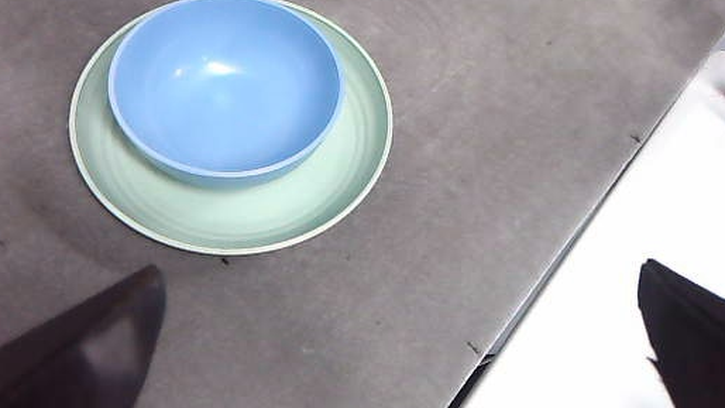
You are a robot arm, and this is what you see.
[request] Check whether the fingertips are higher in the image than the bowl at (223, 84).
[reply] no
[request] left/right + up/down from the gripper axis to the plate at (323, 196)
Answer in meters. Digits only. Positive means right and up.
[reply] [-0.053, -0.118]
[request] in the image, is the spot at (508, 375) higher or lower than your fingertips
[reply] lower
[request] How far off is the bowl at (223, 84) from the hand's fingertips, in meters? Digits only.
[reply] 0.345
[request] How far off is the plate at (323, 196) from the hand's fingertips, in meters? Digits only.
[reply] 0.298
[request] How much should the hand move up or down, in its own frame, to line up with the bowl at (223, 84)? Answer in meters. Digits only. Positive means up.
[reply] -0.056
